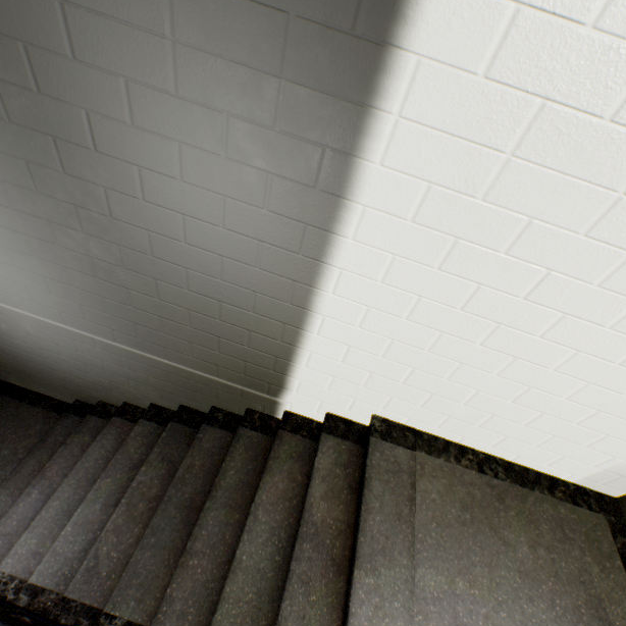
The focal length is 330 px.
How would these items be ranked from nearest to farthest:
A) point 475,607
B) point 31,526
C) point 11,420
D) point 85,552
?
1. point 475,607
2. point 85,552
3. point 31,526
4. point 11,420

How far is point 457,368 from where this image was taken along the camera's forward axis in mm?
1818

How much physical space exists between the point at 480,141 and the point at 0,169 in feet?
7.24

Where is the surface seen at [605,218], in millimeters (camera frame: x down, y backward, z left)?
(-336, -1142, -1040)

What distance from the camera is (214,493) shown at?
2223 millimetres

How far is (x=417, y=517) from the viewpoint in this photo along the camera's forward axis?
1906 millimetres

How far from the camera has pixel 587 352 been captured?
5.03 ft

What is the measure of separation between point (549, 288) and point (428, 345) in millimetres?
606

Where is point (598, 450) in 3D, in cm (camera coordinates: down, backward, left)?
(85, -199, -177)

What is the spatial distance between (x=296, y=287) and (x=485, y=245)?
0.89m

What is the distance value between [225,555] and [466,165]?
8.00 ft

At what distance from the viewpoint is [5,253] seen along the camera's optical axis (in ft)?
6.90

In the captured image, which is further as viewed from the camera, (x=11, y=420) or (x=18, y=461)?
(x=11, y=420)

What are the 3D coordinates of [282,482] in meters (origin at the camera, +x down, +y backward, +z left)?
(1.14, -2.20, 0.20)

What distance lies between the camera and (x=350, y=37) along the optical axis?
0.99 m

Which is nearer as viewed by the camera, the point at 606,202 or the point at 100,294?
the point at 606,202

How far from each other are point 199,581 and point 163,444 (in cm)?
108

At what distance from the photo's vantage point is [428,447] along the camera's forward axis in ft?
7.32

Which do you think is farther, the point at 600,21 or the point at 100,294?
the point at 100,294

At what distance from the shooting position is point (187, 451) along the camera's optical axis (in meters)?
2.70

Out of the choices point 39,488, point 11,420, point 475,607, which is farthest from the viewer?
point 11,420

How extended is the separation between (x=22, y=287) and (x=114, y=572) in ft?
6.56

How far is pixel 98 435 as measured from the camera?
2955 mm
